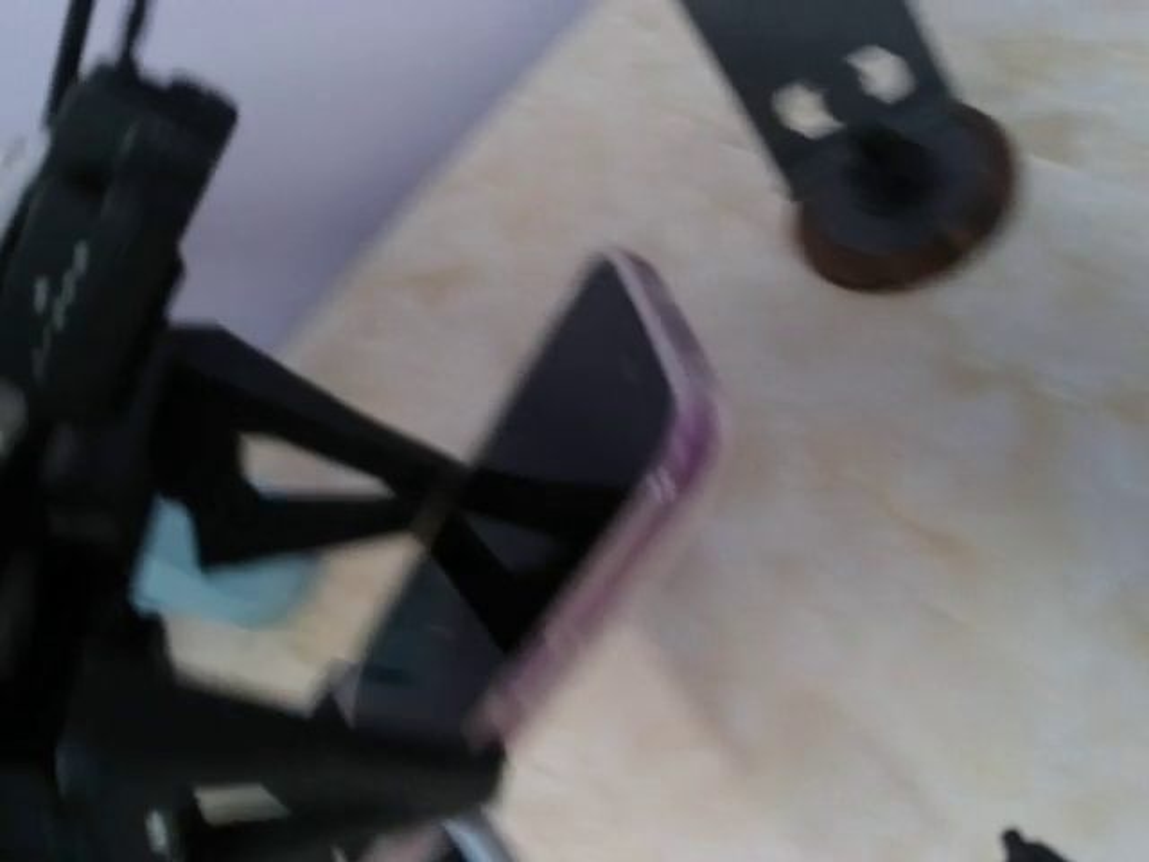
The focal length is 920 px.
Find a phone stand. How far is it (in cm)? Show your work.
Pixel: (900, 171)
Opposite edges: (773, 155), (941, 73)
Size in pixels = sqrt((941 - 773)^2 + (155 - 73)^2) = 187 px
Physical size ≈ 6.3 cm
Depth = focal length * physical size / size in pixels = 920 * 6.3 / 187 = 31.0 cm
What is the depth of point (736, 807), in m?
0.271
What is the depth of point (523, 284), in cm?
46.3
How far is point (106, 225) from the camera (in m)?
0.114
